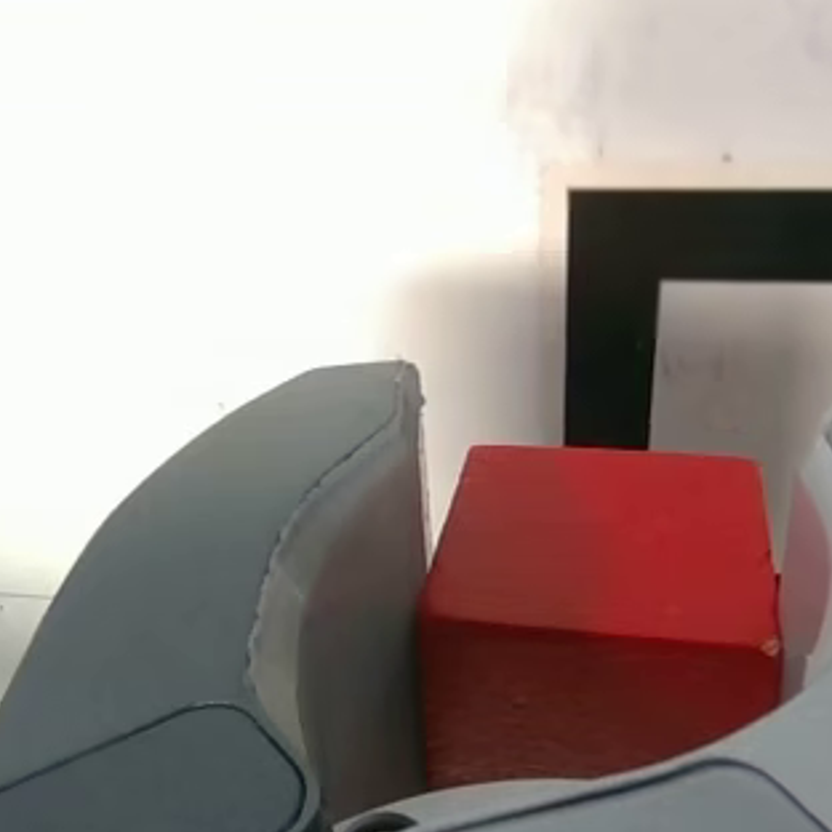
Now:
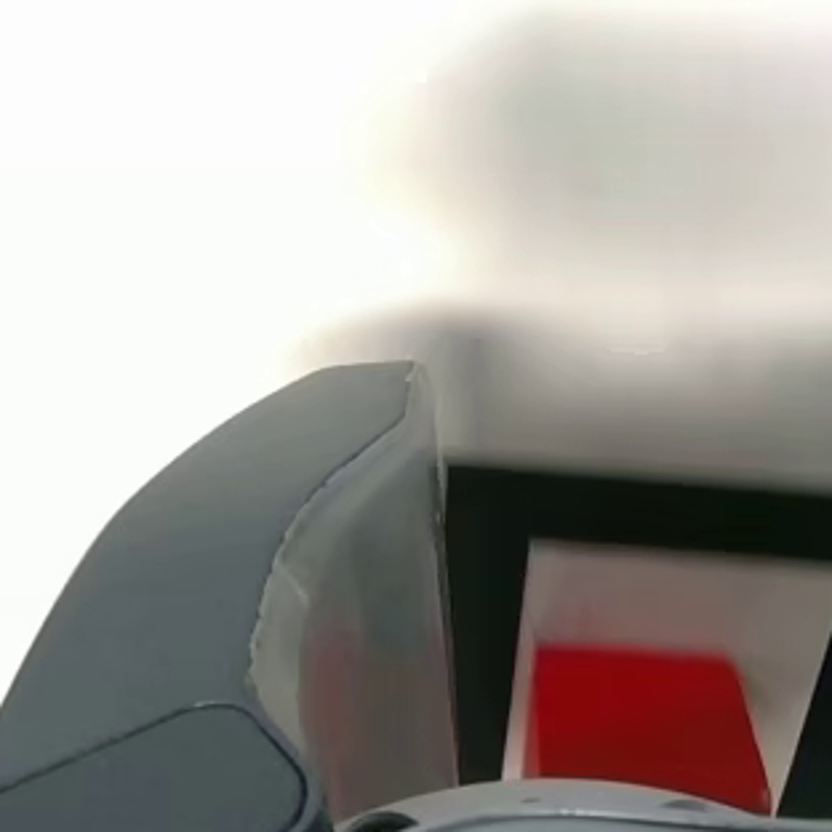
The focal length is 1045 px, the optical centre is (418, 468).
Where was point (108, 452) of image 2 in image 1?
[244, 217]
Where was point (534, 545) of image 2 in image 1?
[664, 286]
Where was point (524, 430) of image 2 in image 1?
[649, 156]
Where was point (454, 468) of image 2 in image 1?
[581, 203]
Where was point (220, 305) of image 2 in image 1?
[341, 49]
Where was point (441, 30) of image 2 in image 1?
out of view
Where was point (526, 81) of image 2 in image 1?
out of view
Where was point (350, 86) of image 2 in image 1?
out of view
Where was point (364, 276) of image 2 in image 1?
[480, 1]
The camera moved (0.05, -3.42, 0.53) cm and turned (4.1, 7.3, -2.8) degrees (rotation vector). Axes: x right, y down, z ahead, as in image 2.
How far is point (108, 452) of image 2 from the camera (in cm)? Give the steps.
In image 1: (244, 217)
Lens distortion: small
With the camera's turn undone = (244, 217) rotated by (-4.1, -7.3, 2.8) degrees = (118, 277)
Parallax in y = 277 - 452 = -175 px
Pixels from centre = 277 - 468 = -191 px
Depth = (focal length * move down - pixels from centre * move ahead) / parallax = (1045 * (-3.42) - (-191) * 0.53) / (-175) = (-3573.9 - (-101.23)) / (-175) = -3472.67 / (-175) = 19.8 cm
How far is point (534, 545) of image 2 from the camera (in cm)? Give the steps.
In image 1: (664, 286)
Lens distortion: small
With the camera's turn undone = (664, 286) rotated by (-4.1, -7.3, 2.8) degrees = (532, 374)
Parallax in y = 374 - 545 = -171 px
Pixels from centre = 374 - 468 = -94 px
Depth = (focal length * move down - pixels from centre * move ahead) / parallax = (1045 * (-3.42) - (-94) * 0.53) / (-171) = (-3573.9 - (-49.82)) / (-171) = -3524.08 / (-171) = 20.6 cm
